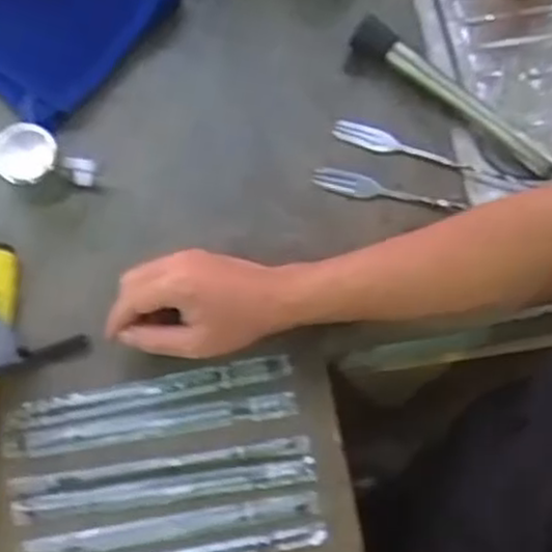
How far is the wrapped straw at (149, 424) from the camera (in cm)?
57.7
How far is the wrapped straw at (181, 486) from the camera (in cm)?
56.1
